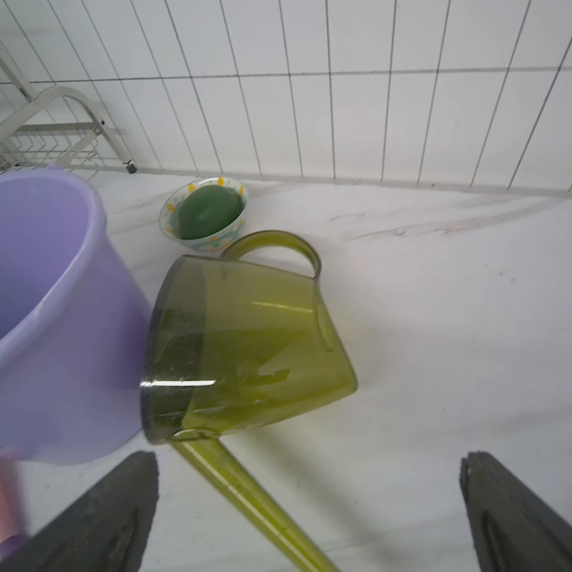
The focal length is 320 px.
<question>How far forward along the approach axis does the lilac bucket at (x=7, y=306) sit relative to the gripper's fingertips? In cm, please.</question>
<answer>approximately 21.5 cm</answer>
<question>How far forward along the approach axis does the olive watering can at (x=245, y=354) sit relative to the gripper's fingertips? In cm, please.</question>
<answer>approximately 14.2 cm</answer>
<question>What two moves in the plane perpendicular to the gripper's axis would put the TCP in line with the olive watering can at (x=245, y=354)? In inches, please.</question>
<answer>left 2.2 in and down 2.8 in</answer>
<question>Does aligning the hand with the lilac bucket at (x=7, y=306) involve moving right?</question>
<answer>nope</answer>
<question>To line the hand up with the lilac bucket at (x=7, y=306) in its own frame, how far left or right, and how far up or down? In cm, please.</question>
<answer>left 31.0 cm and down 7.4 cm</answer>
